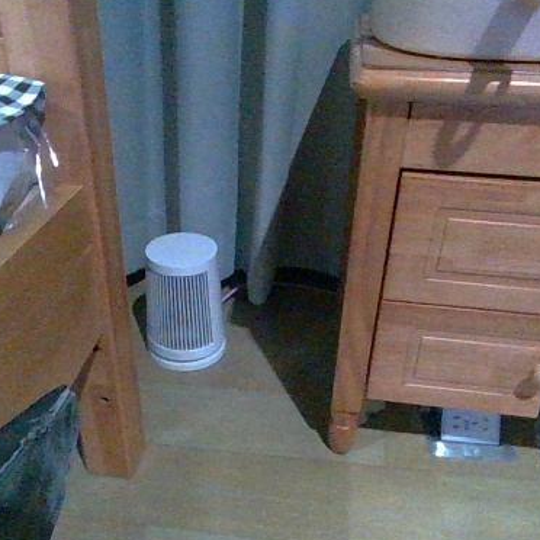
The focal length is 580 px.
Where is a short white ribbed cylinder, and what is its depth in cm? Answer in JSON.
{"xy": [186, 336], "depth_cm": 90.2}
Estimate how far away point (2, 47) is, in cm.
46.4
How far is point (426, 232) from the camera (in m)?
0.576
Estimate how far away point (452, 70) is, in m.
0.496
